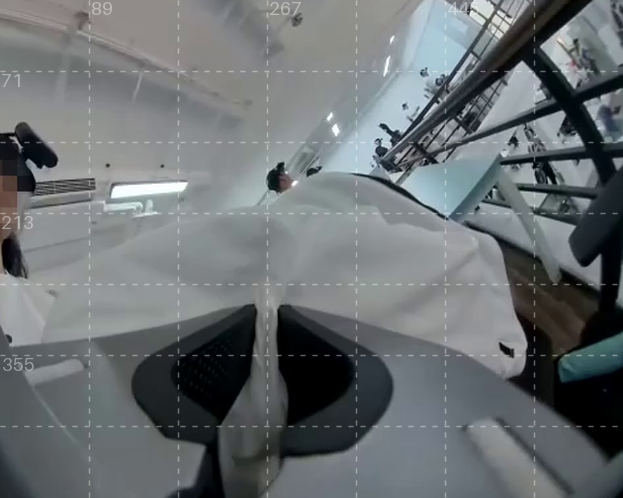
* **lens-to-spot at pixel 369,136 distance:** 6.0 metres
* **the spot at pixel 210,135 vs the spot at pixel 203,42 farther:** the spot at pixel 210,135
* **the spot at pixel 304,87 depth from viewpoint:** 2.7 metres
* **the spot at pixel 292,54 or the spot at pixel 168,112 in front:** the spot at pixel 168,112
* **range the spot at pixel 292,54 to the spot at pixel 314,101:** 1.0 metres
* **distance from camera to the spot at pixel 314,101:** 2.8 metres
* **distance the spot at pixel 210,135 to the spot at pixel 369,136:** 5.2 metres
